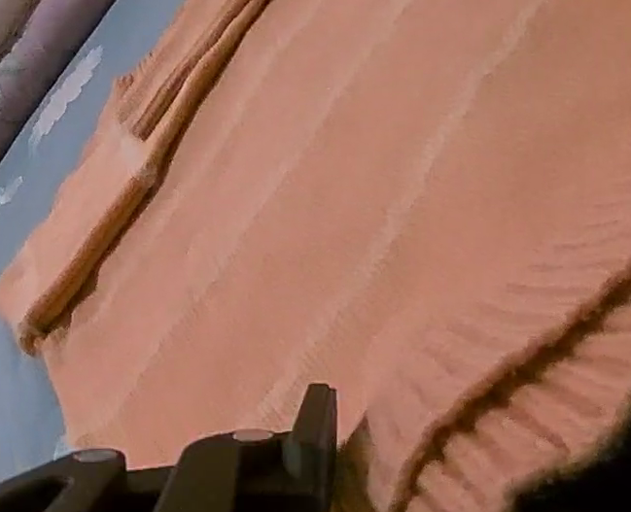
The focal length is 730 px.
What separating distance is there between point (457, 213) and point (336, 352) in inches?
2.17

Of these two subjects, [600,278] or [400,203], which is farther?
[400,203]

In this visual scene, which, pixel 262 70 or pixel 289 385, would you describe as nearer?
pixel 289 385

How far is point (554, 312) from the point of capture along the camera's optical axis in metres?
0.108

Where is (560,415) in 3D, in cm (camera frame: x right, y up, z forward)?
(3.4, -2.3, 9.6)

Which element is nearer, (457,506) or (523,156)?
(457,506)

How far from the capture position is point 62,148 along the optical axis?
67.4 cm

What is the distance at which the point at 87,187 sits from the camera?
49.0 cm

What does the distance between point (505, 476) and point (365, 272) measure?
0.137 m

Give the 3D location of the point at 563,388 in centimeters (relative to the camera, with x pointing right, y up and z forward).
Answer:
(3.6, -1.9, 9.9)

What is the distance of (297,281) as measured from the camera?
0.253 meters

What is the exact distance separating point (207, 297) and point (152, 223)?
10.7 centimetres

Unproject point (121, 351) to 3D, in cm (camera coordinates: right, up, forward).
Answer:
(-9.2, -4.5, 33.3)

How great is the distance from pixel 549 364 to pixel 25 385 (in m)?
0.404

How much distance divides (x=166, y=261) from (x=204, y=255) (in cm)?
3.5

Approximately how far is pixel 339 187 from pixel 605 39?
0.364 feet

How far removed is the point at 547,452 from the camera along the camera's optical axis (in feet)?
0.303

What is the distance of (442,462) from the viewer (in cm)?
10.3

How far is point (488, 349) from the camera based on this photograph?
11.1cm

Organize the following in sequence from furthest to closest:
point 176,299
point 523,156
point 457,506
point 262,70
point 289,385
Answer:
point 262,70
point 176,299
point 289,385
point 523,156
point 457,506

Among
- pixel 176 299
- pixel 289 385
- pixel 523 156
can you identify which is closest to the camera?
pixel 523 156

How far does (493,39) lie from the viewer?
0.763ft

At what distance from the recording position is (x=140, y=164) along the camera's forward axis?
16.63 inches
